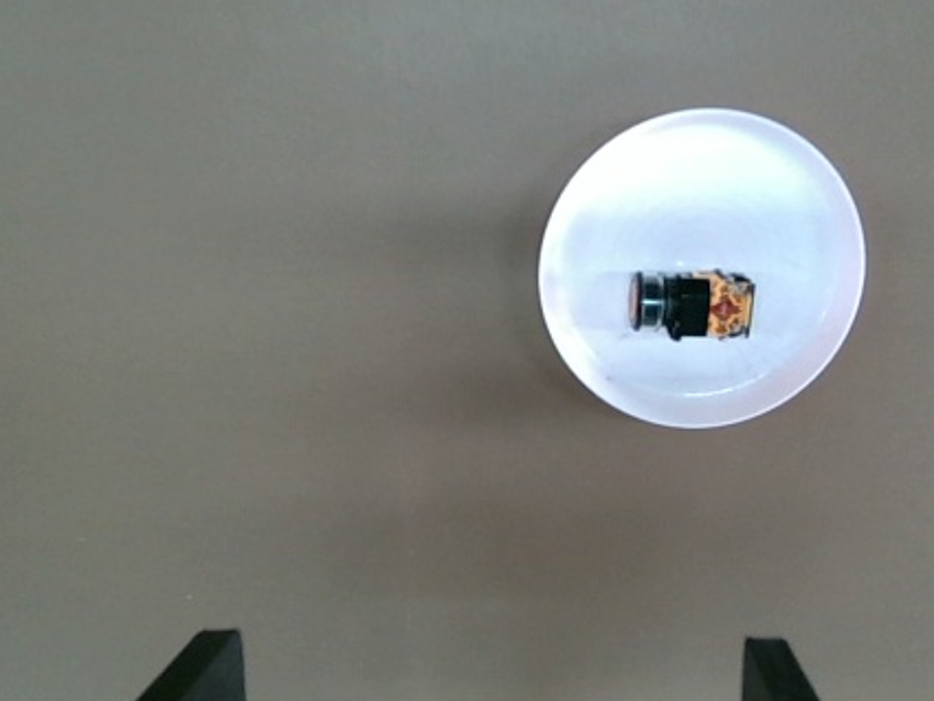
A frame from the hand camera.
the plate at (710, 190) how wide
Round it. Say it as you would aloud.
seven inches

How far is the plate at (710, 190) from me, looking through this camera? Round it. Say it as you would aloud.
nineteen inches

